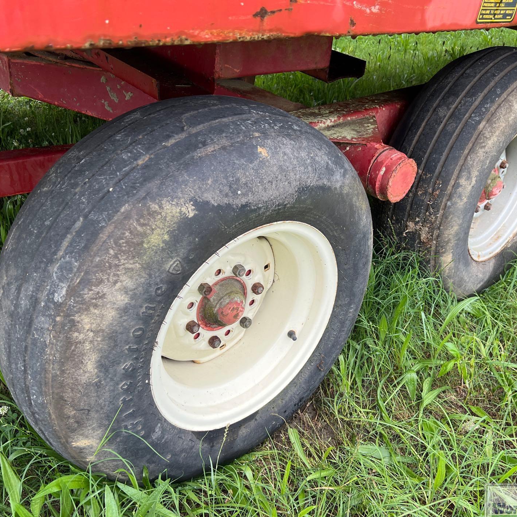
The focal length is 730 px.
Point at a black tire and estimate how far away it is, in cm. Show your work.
Location: (122, 277)
Edge pixels: (31, 423), (291, 116)
Apparent size = sqrt((291 - 31)^2 + (423 - 116)^2) = 402 px
Physical size: about 71.4 cm
Depth = focal length * physical size / apparent size = 730 * 71.4 / 402 = 129.7 cm
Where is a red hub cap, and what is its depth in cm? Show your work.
Location: (222, 303)
Edge pixels: (203, 328), (242, 281)
Apparent size = sqrt((242 - 203)^2 + (328 - 281)^2) = 61 px
Physical size: about 12.8 cm
Depth = focal length * physical size / apparent size = 730 * 12.8 / 61 = 153.2 cm
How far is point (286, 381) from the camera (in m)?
1.649
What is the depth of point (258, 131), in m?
1.344
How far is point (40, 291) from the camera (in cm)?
123.6
